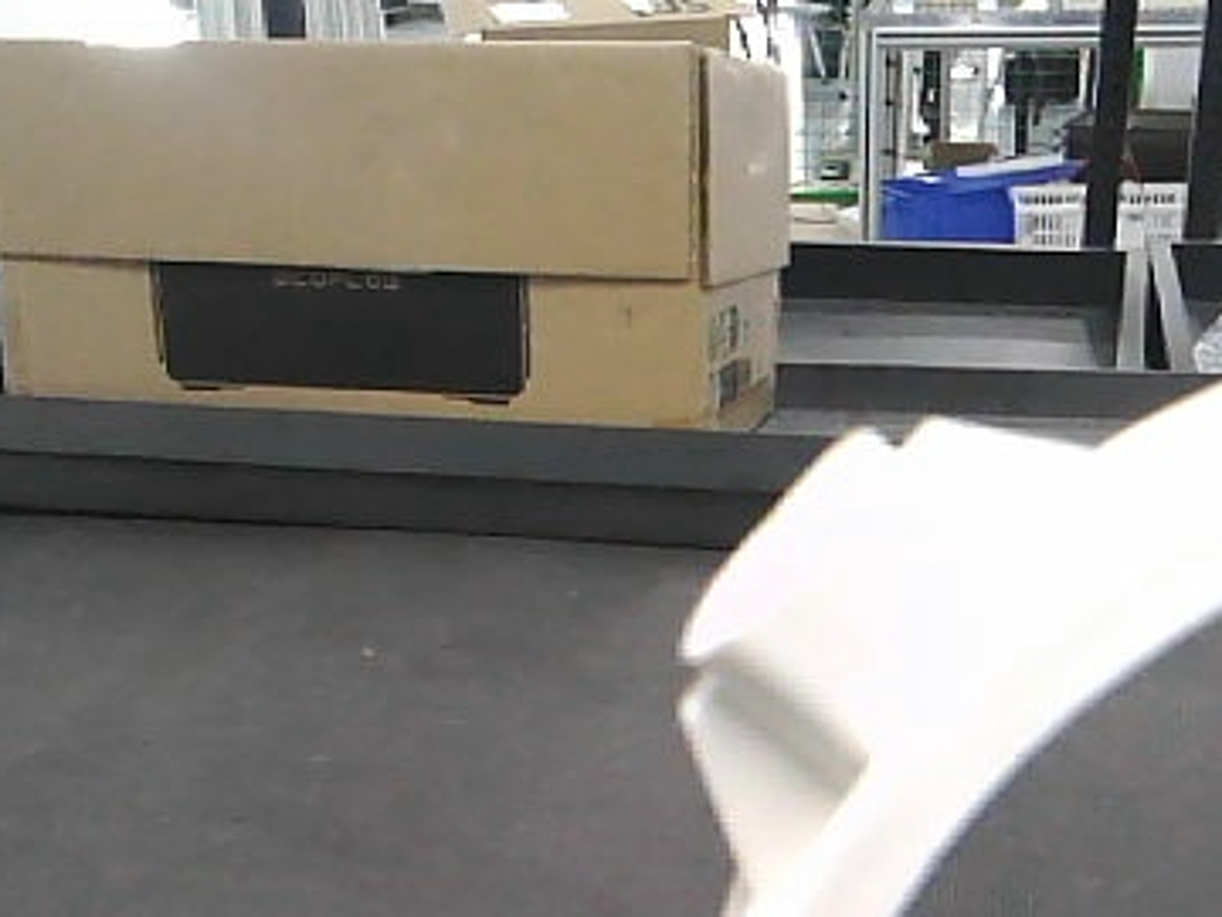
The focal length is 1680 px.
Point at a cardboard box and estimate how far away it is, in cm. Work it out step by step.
Location: (313, 225)
Endpoints: (373, 413), (375, 47)
Span in pixels = √((375 - 373)² + (413 - 47)²) = 366 px
Actual span ≈ 21.6 cm
Depth = focal length · actual span / span in pixels = 1680 · 21.6 / 366 = 99.1 cm
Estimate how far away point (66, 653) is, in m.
0.917
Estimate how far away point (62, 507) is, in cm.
110.1
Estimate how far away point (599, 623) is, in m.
0.932
